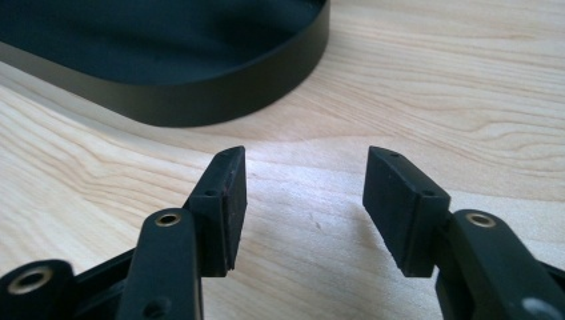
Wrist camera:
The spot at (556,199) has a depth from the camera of 4 in.
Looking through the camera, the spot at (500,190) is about 5 in away.
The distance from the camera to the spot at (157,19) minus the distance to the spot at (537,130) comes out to 3 in.
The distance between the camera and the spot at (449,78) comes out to 6 in.
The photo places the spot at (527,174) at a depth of 5 in.
